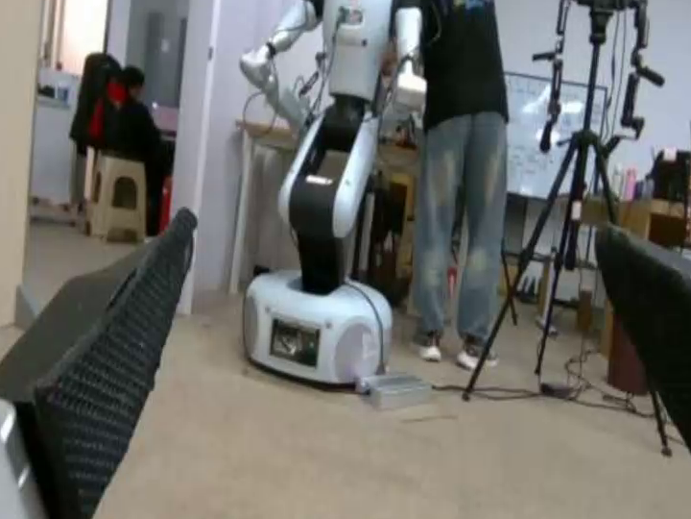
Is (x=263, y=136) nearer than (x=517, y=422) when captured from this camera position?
No

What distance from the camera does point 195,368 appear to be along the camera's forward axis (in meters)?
1.477

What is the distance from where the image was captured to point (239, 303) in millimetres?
2230

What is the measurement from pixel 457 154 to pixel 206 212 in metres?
1.108

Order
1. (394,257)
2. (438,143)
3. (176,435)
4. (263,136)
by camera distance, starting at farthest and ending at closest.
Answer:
1. (394,257)
2. (263,136)
3. (438,143)
4. (176,435)

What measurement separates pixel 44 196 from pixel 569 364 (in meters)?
3.570

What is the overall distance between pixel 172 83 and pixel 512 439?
3.852m

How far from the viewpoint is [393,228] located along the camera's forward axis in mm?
3214

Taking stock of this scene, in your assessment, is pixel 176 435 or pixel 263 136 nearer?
pixel 176 435

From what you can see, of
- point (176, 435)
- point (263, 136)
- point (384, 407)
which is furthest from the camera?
point (263, 136)

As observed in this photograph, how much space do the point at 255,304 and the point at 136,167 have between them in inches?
69.79

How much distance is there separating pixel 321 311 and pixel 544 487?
71.5cm

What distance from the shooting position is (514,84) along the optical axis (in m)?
3.303

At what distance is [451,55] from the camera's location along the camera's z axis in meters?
1.827

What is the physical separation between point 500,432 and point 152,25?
13.090 ft

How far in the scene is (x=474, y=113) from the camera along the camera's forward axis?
1.824m

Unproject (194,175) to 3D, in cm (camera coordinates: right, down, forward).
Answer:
(-62.3, -26.0, 194.3)

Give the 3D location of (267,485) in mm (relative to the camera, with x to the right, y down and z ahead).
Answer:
(-163, 353, 986)

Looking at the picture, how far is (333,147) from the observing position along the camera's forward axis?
1.669 m

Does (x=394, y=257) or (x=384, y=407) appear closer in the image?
(x=384, y=407)

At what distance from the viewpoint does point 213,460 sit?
1033 mm

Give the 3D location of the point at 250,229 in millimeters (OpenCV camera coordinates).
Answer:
(-500, -120, 2494)

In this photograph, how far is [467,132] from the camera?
1844 mm
